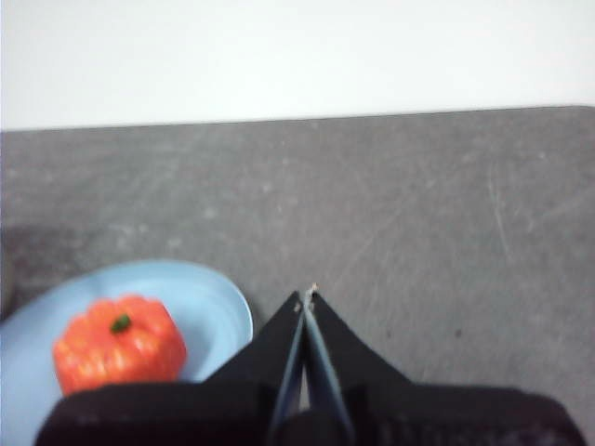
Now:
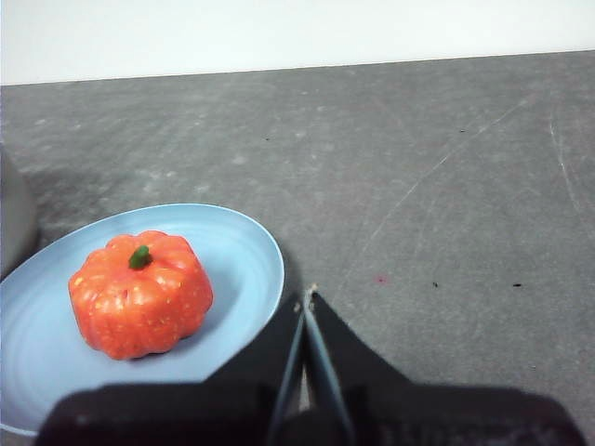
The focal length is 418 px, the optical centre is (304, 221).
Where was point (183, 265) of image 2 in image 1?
[160, 328]
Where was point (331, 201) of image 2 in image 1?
[296, 255]
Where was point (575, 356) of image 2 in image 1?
hidden
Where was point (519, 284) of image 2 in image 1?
[459, 334]
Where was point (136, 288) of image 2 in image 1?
[116, 353]
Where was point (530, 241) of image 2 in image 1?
[469, 292]
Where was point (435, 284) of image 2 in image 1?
[388, 335]
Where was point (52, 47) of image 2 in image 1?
[23, 97]
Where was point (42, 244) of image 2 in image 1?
[19, 302]
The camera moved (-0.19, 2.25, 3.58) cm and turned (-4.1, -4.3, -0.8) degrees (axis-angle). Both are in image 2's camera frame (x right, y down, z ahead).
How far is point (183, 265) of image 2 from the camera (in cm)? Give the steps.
Same point in image 1: (160, 328)
Lens distortion: small
With the camera's turn undone = (160, 328) rotated by (4.1, 4.3, 0.8) degrees = (195, 293)
Disparity in y = 293 - 265 = 28 px
Pixels from centre = 293 - 221 = 72 px
Depth = (focal length * move down - pixels from centre * move ahead) / disparity = (418 * 2.25 - 72 * 3.58) / 28 = (940.5 - 257.76) / 28 = 682.74 / 28 = 24.4 cm
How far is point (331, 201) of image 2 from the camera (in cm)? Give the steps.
Same point in image 1: (296, 255)
Lens distortion: small
With the camera's turn undone = (296, 255) rotated by (4.1, 4.3, 0.8) degrees = (327, 225)
Disparity in y = 225 - 201 = 24 px
Pixels from centre = 225 - 221 = 4 px
Depth = (focal length * move down - pixels from centre * move ahead) / disparity = (418 * 2.25 - 4 * 3.58) / 24 = (940.5 - 14.32) / 24 = 926.18 / 24 = 38.6 cm
